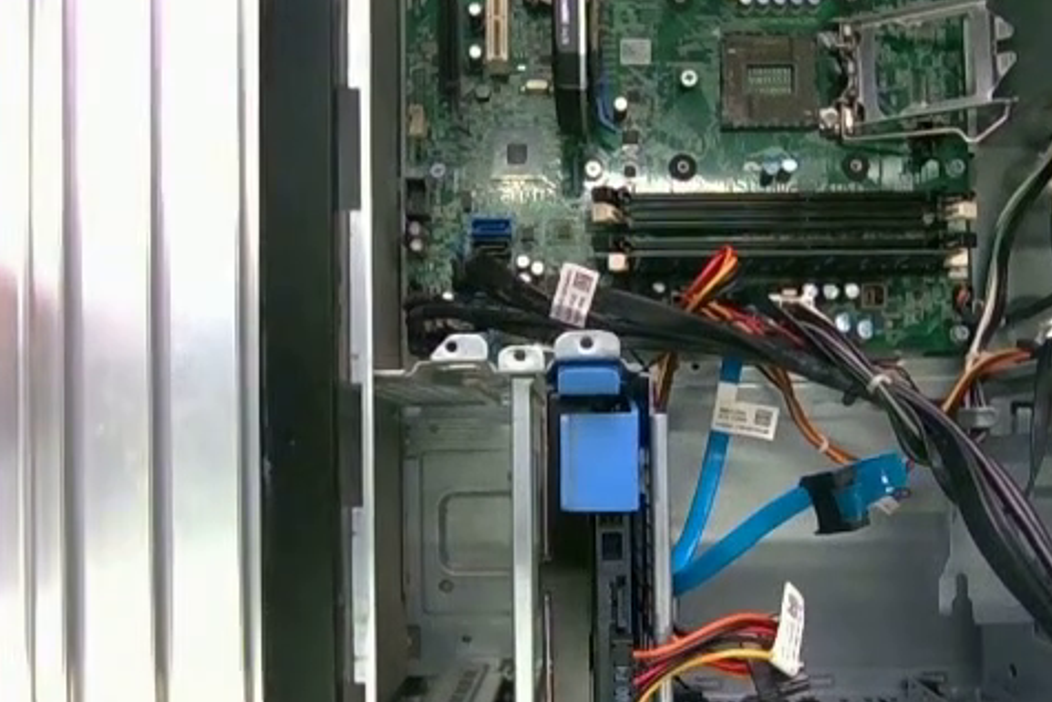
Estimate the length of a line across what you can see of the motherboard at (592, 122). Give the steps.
Actual span ≈ 22.1 cm
Edges: (406, 122), (926, 122)
Span in the image = 926 − 406 = 520 px
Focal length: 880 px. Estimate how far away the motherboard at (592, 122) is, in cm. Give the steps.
Distance = focal length × actual span / span in the image = 880 × 22.1 / 520 = 37.4 cm
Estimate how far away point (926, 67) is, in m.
0.379
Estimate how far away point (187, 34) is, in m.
0.395
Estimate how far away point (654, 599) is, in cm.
24.5
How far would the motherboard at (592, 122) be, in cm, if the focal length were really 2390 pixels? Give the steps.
Distance = focal length × actual span / span in the image = 2390 × 22.1 / 520 = 101.6 cm
